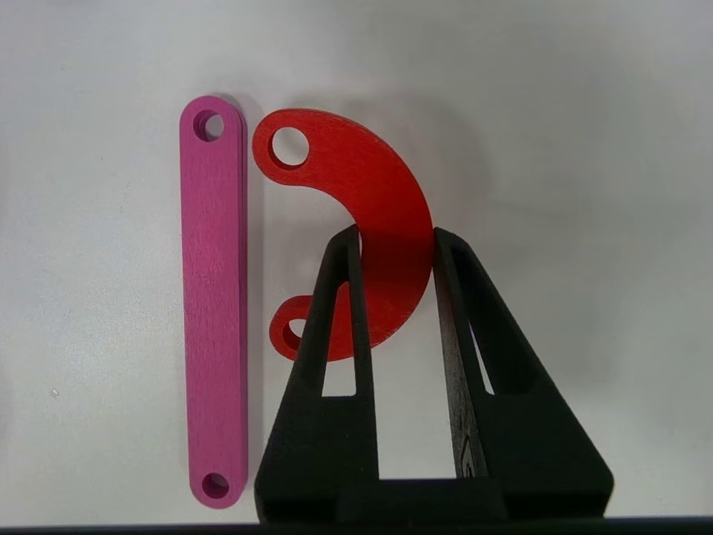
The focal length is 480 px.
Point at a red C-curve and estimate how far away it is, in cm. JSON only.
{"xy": [353, 168], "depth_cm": 12.1}
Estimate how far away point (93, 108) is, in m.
0.15
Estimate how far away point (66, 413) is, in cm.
16.3
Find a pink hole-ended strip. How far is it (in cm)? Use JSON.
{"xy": [211, 154], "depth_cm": 14.0}
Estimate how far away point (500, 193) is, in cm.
13.9
